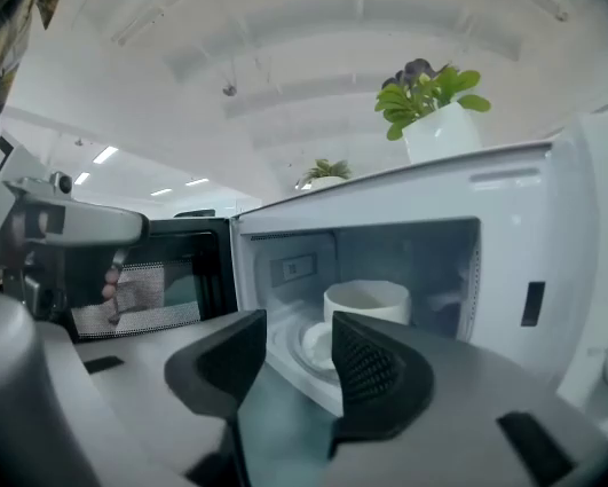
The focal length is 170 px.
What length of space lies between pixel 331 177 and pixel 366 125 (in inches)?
176.57

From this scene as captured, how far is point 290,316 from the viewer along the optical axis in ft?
1.09

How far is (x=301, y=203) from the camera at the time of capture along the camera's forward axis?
0.16 m

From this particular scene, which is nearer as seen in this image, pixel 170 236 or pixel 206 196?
pixel 170 236

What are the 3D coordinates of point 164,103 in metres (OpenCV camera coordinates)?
(-2.198, -2.128, 1.727)

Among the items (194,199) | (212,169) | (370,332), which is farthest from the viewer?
(194,199)

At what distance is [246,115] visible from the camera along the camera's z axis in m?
3.03

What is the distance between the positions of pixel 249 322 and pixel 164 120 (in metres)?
3.44

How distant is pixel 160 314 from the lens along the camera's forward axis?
21.8 cm

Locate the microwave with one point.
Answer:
(507, 237)

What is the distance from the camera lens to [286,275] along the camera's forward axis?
360 mm

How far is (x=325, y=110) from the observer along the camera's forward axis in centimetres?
307.8

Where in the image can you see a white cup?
[369,300]

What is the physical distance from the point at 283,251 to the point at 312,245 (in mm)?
89

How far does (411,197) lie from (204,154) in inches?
157.26

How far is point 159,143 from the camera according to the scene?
1985mm

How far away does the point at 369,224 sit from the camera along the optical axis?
115 millimetres

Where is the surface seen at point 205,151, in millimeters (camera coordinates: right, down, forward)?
(-2044, -1861, 2976)

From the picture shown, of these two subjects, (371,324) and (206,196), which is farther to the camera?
(206,196)
